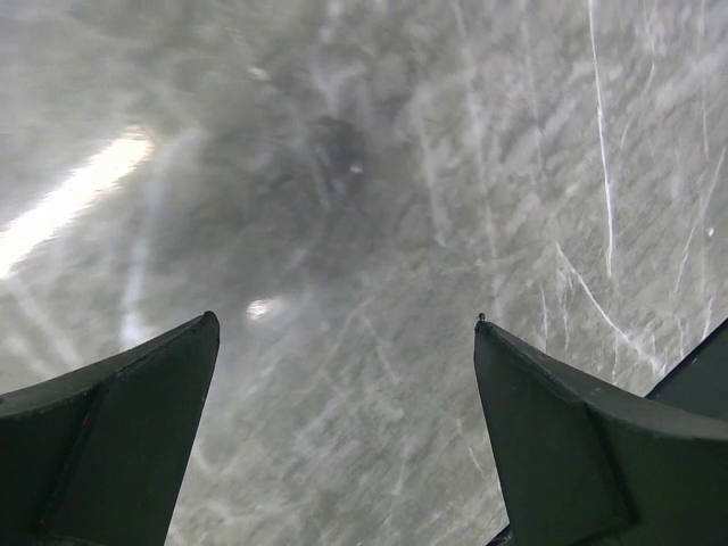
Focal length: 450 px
Kindly provide the distance between the bare table at pixel (375, 205) and the point at (288, 481).
Options: 15.3 centimetres | 7.9 centimetres
=> 15.3 centimetres
Do you think the point at (181, 201) or the point at (288, 481) is closer to the camera?
Options: the point at (288, 481) | the point at (181, 201)
=> the point at (181, 201)
Camera-to-bare table at pixel (375, 205) range?
Options: 10.3 centimetres | 21.2 centimetres
=> 21.2 centimetres
Estimate depth: the point at (662, 23).
Options: 79.1 centimetres | 35.2 centimetres | 52.8 centimetres | 23.5 centimetres
=> 23.5 centimetres
Estimate the camera's range to the point at (156, 510).
Options: 6.9 centimetres | 4.4 centimetres | 10.7 centimetres
=> 10.7 centimetres
What's the distance from my viewpoint to the point at (273, 236)?
Options: 20.1 centimetres | 9.3 centimetres
=> 20.1 centimetres
Report the depth value at the point at (677, 102).
Options: 14.1 centimetres | 25.2 centimetres
=> 25.2 centimetres
The point at (156, 510) and the point at (162, 141): distance?
Options: 3.7 centimetres | 7.0 centimetres | 1.9 centimetres | 13.4 centimetres
=> 13.4 centimetres
